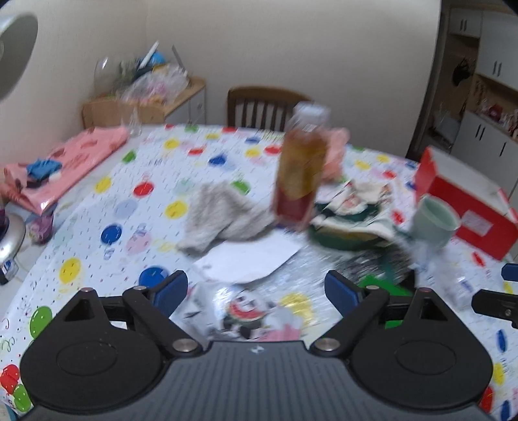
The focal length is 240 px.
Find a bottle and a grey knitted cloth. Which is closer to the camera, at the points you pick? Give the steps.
Bottle: at (304, 146), depth ≈ 29.3 cm
Grey knitted cloth: at (220, 212), depth ≈ 33.0 cm
Comparison: 29.3 < 33.0
Closer to the camera: bottle
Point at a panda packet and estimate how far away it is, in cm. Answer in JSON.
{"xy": [238, 312], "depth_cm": 23.5}
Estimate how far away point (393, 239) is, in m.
0.307
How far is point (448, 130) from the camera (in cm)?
208.1
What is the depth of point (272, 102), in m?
1.186
